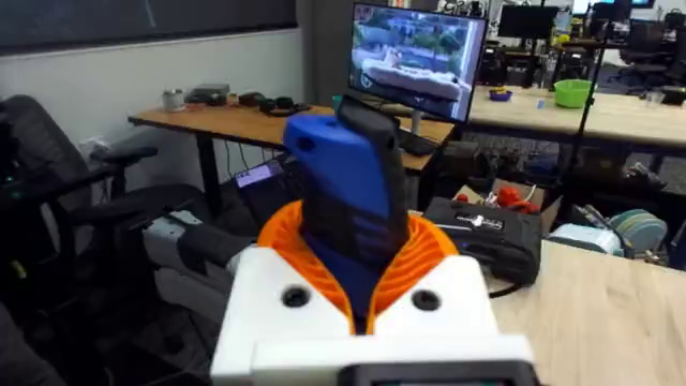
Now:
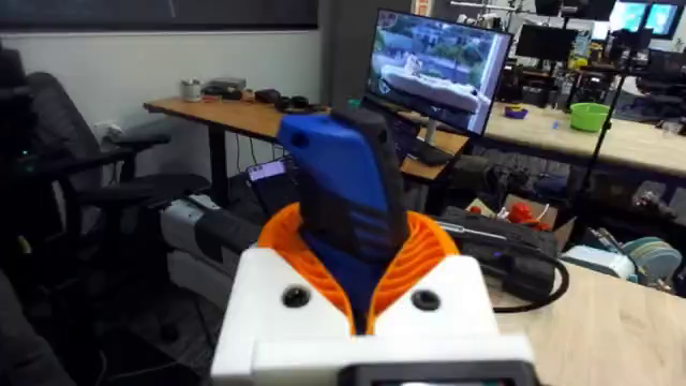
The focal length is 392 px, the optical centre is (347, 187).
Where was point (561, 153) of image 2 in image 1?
[546, 132]
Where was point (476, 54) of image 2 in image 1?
[453, 41]
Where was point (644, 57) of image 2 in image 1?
[626, 27]
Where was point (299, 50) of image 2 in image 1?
[281, 51]
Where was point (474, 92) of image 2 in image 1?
[454, 80]
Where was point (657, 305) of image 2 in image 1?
[642, 278]
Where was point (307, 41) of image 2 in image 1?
[288, 40]
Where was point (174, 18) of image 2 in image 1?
[154, 29]
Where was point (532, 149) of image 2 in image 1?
[517, 130]
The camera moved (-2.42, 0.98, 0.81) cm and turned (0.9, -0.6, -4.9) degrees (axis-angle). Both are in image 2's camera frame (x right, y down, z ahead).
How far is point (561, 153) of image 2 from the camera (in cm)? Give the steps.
Same point in image 1: (546, 132)
Lens distortion: small
Without the rotation = (546, 132) rotated by (-0.9, 0.6, 4.9) degrees = (555, 155)
Disparity in x = 555 - 561 = -6 px, too small to triangulate
Depth ≈ 197.0 cm
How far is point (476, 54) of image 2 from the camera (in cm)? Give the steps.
Same point in image 1: (453, 41)
Lens distortion: small
Without the rotation = (453, 41) rotated by (-0.9, 0.6, 4.9) degrees = (469, 57)
Disparity in x = 469 - 476 = -7 px, too small to triangulate
Depth ≈ 138.6 cm
